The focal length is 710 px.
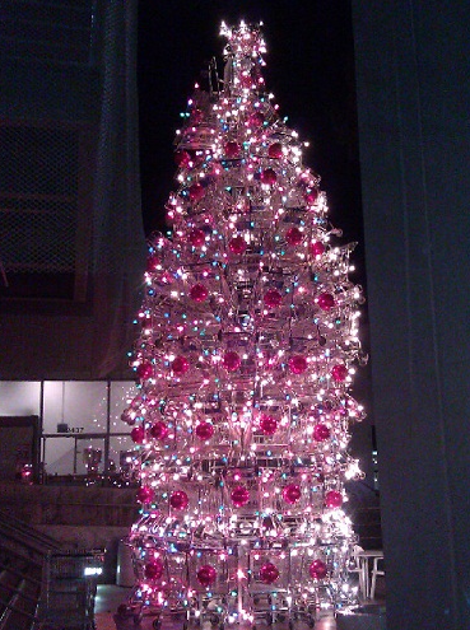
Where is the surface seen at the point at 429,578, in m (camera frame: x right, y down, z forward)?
(1.06, 1.43, 3.78)

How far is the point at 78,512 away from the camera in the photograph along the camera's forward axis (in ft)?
38.6

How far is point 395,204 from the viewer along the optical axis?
427 centimetres

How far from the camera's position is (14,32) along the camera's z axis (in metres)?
4.20

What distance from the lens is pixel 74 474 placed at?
1690 cm

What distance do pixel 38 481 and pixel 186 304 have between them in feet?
27.5

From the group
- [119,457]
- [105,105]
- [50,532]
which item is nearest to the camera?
[105,105]

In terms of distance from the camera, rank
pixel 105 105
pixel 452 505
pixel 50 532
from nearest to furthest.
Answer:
pixel 452 505 → pixel 105 105 → pixel 50 532

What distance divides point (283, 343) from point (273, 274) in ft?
2.70

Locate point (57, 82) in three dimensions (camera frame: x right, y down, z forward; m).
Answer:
(-1.10, -1.45, 4.48)

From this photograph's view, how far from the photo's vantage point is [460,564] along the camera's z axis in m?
3.64

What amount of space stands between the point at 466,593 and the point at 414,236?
1979mm

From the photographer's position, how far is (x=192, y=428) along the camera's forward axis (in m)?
8.34

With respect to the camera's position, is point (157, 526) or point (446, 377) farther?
point (157, 526)

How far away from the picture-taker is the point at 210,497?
27.4 feet

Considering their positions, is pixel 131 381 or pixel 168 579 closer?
pixel 168 579

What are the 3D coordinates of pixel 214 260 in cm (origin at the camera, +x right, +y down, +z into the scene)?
(-24, -66, 857)

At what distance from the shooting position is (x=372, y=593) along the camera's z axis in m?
8.99

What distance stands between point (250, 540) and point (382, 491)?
3809 millimetres

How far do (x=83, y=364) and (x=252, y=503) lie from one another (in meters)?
9.68

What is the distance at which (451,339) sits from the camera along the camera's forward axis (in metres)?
3.83

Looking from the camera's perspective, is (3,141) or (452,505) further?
(3,141)

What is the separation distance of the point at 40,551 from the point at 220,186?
191 inches
